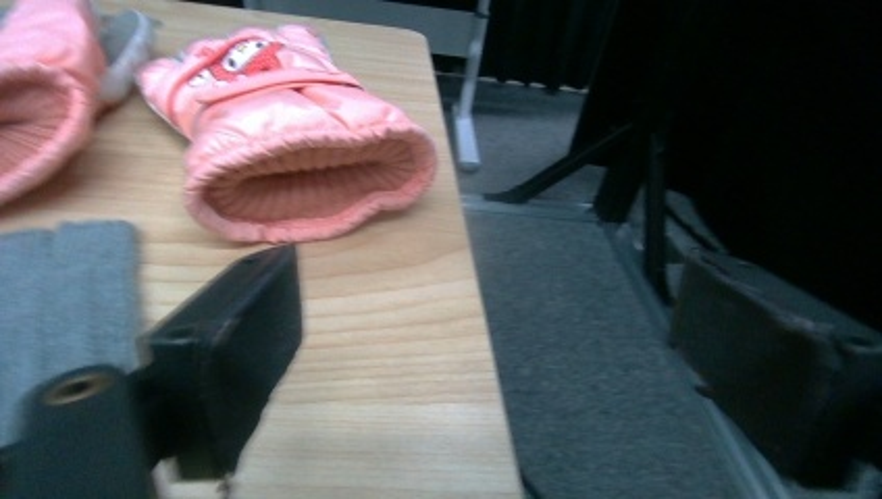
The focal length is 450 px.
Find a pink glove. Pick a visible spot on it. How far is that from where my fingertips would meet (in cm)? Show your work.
Where the fingertips would meet: pixel (476, 275), depth: about 11.2 cm
Pink glove: pixel (310, 156), depth: about 16.6 cm
Ahead = object depth - fingertip depth = 16.6 - 11.2 = 5.4 cm
Right of the fingertips: about -5.6 cm
Down from the fingertips: about -4.0 cm
Distance = sqrt(ahead^2 + right^2 + down^2) = sqrt(5.4^2 + (-5.6)^2 + (-4.0)^2) = 8.7 cm
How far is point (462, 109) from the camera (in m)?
1.691
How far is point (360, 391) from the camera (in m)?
0.139
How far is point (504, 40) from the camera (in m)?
2.007
